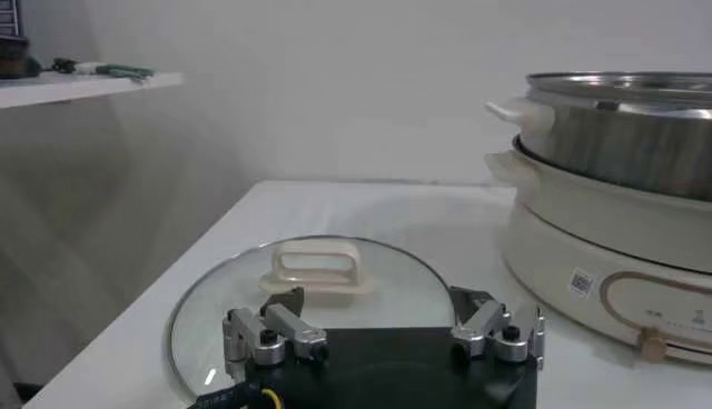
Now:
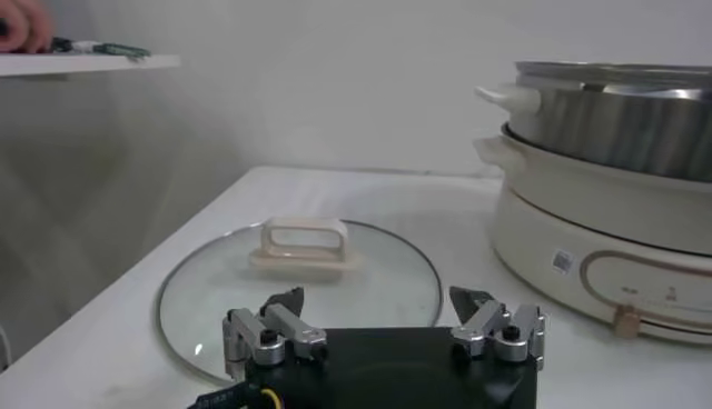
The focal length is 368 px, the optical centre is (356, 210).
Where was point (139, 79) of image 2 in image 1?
[142, 96]
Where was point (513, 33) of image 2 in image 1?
[518, 41]
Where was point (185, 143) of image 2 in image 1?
[189, 159]
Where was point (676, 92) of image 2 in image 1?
[695, 112]
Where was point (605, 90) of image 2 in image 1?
[620, 109]
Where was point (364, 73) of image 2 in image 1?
[368, 85]
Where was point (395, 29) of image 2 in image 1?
[398, 39]
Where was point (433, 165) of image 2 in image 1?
[440, 174]
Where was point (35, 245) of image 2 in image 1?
[42, 262]
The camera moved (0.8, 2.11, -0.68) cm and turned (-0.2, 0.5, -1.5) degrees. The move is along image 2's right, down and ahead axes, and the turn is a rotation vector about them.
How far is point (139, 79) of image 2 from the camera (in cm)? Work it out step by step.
Match in image 1: (142, 96)
Lens distortion: small
With the camera's turn undone = (142, 96) rotated by (0.2, -0.5, 1.5) degrees = (141, 88)
Shift in y = 88 - 79 = 9 px, too small to triangulate
Estimated depth ≈ 75.1 cm
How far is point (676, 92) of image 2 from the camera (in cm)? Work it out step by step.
Match in image 1: (695, 112)
Lens distortion: small
With the camera's turn undone = (695, 112) rotated by (0.2, -0.5, 1.5) degrees = (692, 120)
Shift in y = 120 - 92 = 28 px
Pixels from centre = 120 - 210 = -90 px
Depth = (focal length · move down - pixels from centre · move ahead) / shift = (368 · 2.11 - (-90) · (-0.68)) / 28 = (776.48 - 61.2) / 28 = 715.28 / 28 = 25.5 cm
